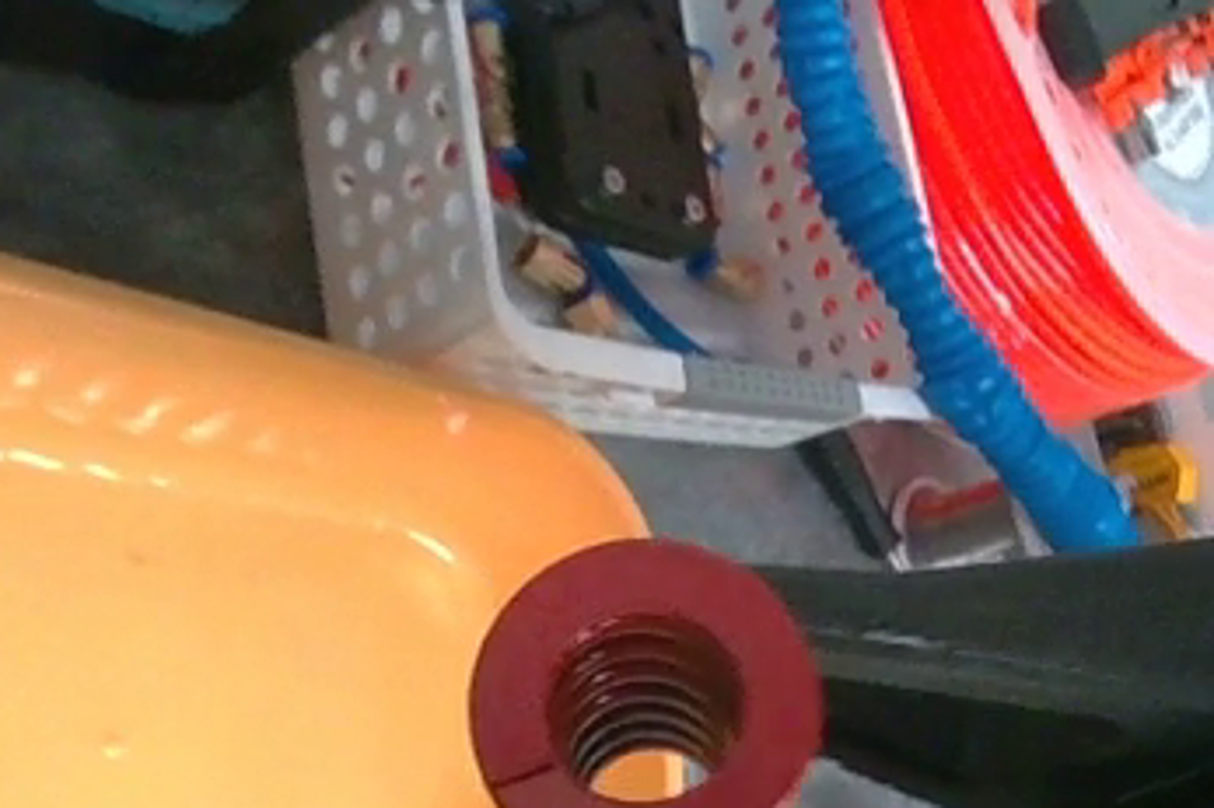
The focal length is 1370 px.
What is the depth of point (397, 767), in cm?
37.1
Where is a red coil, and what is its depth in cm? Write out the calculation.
Pixel: (641, 641)
Edges: (474, 727), (820, 727)
Span in the image = 820 - 474 = 346 px
True span ~ 3.2 cm
Depth = focal length * true span / span in the image = 1370 * 3.2 / 346 = 12.7 cm
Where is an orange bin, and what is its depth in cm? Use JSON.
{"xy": [64, 603], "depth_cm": 31.7}
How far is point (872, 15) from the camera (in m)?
0.48
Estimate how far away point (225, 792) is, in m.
0.33
